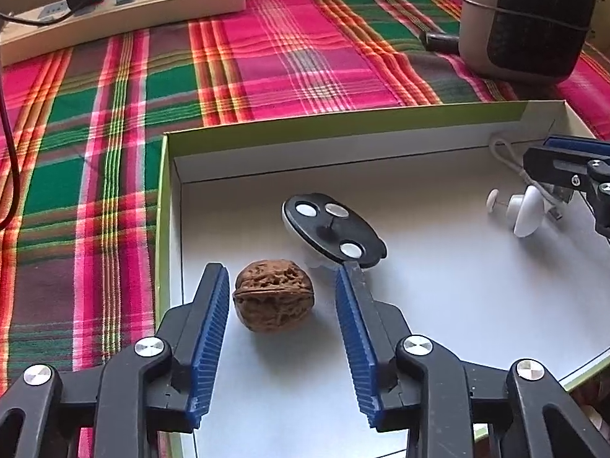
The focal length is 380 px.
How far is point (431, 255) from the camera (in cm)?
16.4
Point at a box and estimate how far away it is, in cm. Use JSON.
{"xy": [270, 411], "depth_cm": 12.1}
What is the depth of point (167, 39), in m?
0.299
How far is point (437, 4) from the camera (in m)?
0.367
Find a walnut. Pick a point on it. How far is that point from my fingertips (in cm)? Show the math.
Where the fingertips would meet: pixel (279, 275), depth: about 13.1 cm
Walnut: pixel (275, 303), depth: about 12.9 cm
Ahead = object depth - fingertip depth = 12.9 - 13.1 = -0.2 cm
Right of the fingertips: about -0.2 cm
Down from the fingertips: about 1.0 cm
Distance = sqrt(ahead^2 + right^2 + down^2) = sqrt((-0.2)^2 + (-0.2)^2 + 1.0^2) = 1.0 cm
